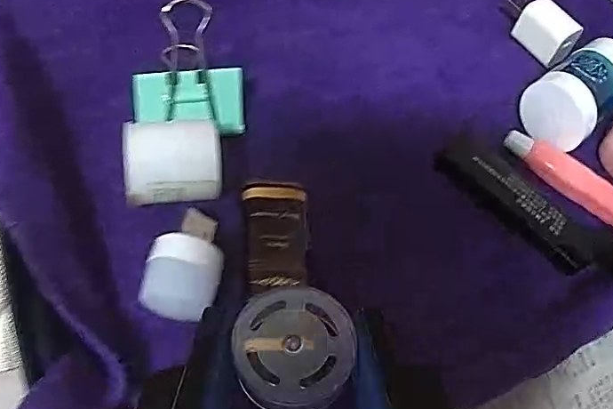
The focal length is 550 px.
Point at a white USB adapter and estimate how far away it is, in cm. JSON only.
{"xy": [179, 269], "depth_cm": 16.1}
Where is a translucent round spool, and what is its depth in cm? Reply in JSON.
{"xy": [292, 354], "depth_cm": 11.0}
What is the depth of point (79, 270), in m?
0.158
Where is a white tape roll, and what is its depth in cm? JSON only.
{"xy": [172, 162], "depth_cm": 17.6}
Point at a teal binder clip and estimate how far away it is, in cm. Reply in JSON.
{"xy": [189, 96], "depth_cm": 20.3}
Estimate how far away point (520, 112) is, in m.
0.250
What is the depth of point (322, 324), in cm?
11.2
